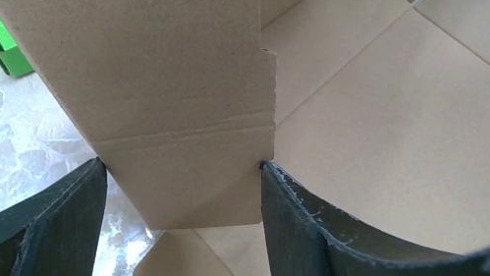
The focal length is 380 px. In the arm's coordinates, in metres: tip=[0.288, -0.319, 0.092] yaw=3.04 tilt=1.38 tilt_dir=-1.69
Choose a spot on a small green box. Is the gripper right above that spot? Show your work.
Small green box: at (0, 43)
Where the gripper would land: (183, 169)
Offset right in the image ~ -0.111 m
Offset up in the image ~ 0.096 m
Image right, in the arm's axes = (cos(yaw), sin(yaw)) = (cos(3.04), sin(3.04)) = (-0.995, 0.101)
Image up, in the arm's axes = (-sin(yaw), cos(yaw)) = (-0.101, -0.995)
Move = offset right * image right + offset up * image up = -0.111 * (-0.995, 0.101) + 0.096 * (-0.101, -0.995) = (0.101, -0.107) m
New position = tip + move = (0.288, -0.319) + (0.101, -0.107) = (0.389, -0.426) m
Distance to move = sqrt(0.101**2 + (-0.107)**2) = 0.147 m
Lined up (within 0.02 m)? 0.147 >= 0.02, so no
